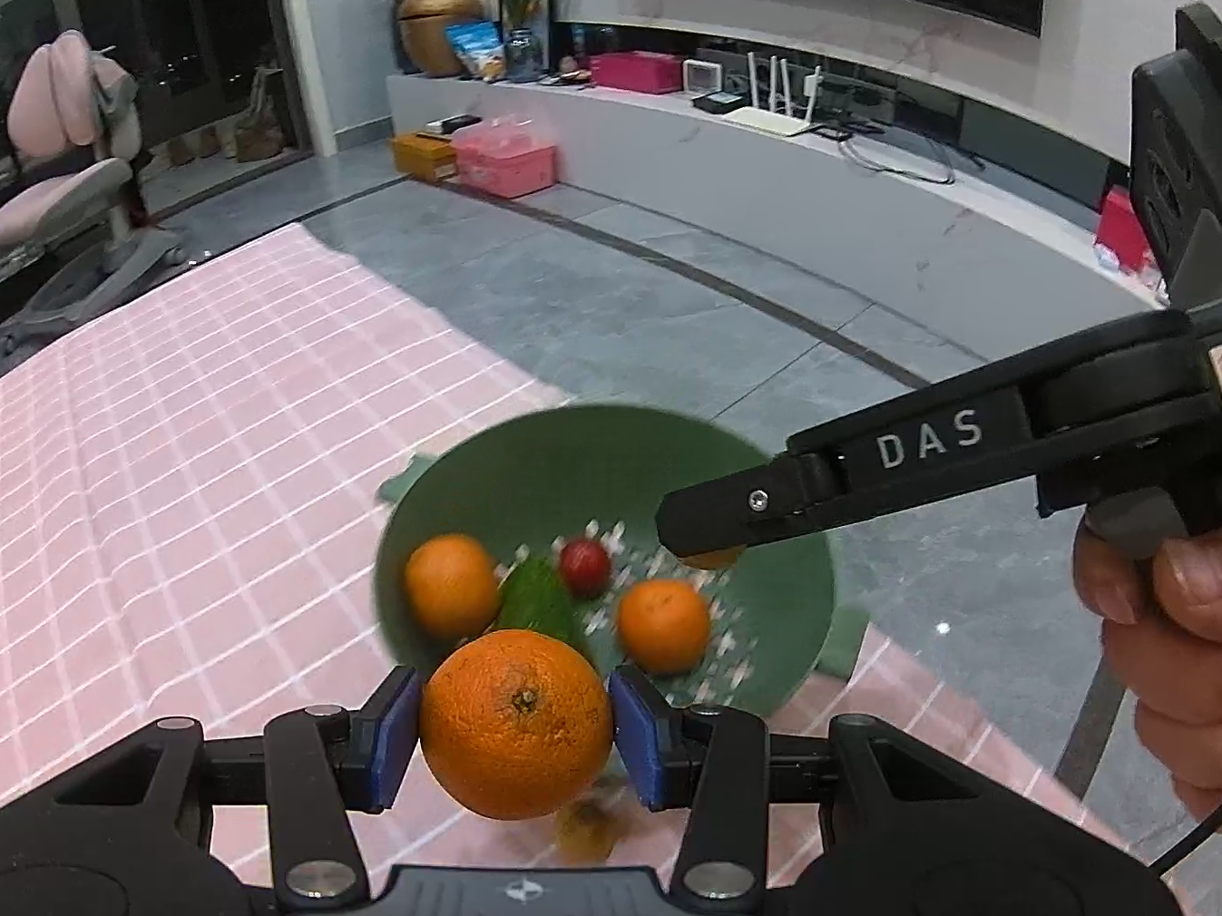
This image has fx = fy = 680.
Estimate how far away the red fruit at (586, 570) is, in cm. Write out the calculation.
Actual span ~ 3.3 cm
Endpoints: (575, 537), (596, 598)
Span in pixels = sqrt((596 - 575)**2 + (598 - 537)**2) = 65 px
Distance = focal length * actual span / span in pixels = 680 * 3.3 / 65 = 34.5 cm
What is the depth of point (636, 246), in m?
1.532
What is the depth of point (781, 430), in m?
1.030
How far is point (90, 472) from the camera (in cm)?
47.6
